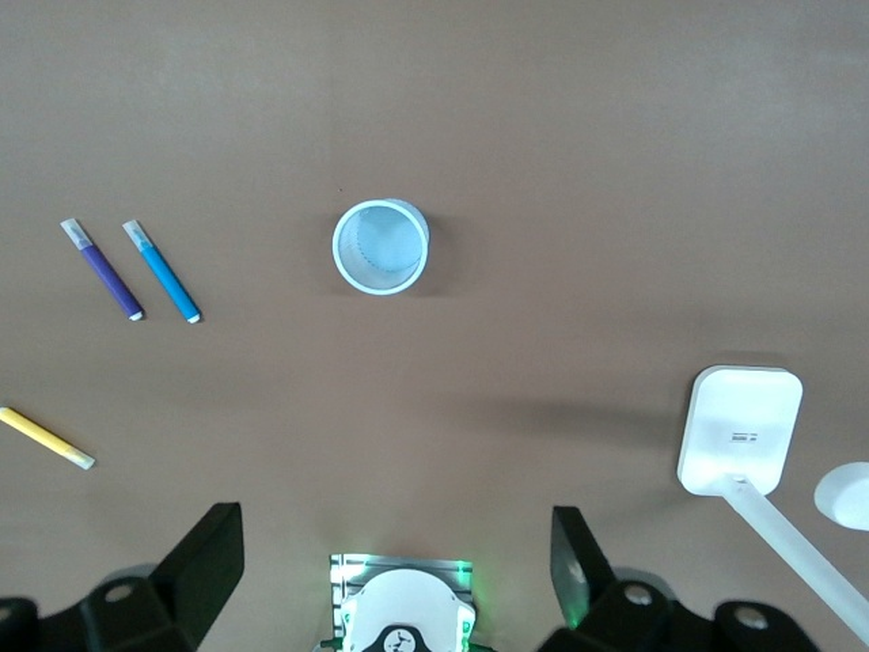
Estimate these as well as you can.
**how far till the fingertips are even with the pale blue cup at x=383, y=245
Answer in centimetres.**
43.3 centimetres

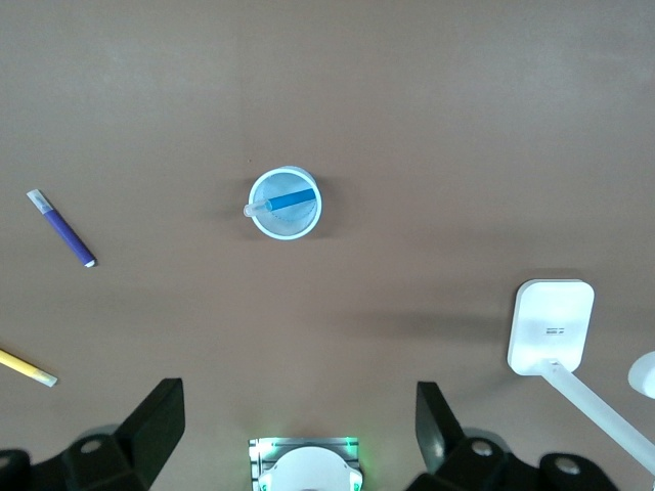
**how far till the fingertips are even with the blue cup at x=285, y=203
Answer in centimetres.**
37.4 centimetres

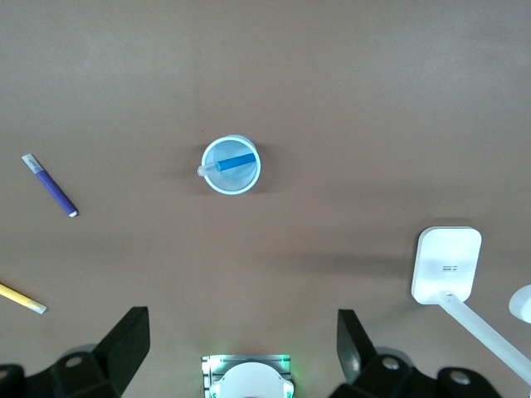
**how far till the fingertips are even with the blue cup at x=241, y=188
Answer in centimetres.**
35.9 centimetres

